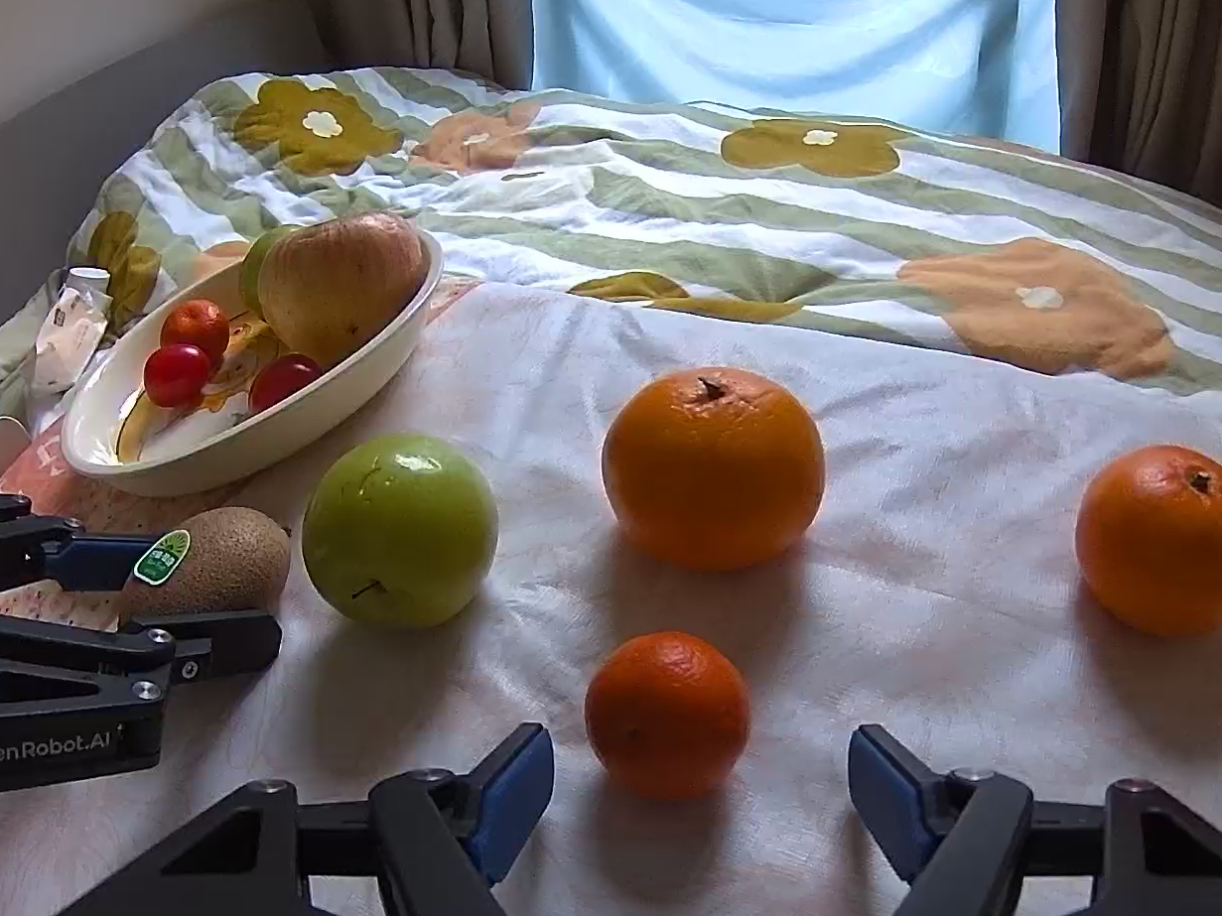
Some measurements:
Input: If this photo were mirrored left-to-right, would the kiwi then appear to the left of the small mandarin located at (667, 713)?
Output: no
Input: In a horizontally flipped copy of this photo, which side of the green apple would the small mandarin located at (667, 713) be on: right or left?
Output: left
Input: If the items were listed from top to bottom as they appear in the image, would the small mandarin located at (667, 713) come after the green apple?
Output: yes
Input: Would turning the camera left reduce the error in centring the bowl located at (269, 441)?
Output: yes
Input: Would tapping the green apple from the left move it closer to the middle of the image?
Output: yes
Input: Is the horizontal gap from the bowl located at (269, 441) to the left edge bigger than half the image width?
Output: no
